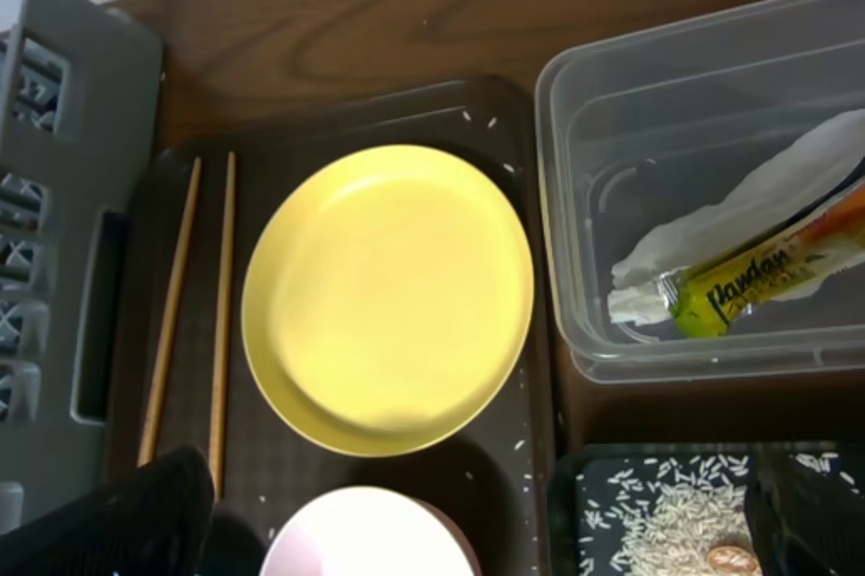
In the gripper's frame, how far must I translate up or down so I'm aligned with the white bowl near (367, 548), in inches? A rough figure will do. down by 7
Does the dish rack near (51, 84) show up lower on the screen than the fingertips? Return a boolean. False
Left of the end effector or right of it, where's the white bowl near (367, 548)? left
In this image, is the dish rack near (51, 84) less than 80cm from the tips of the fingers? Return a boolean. True
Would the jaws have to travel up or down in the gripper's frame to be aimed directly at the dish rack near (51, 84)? up
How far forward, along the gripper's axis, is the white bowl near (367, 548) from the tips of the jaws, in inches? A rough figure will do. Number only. 6
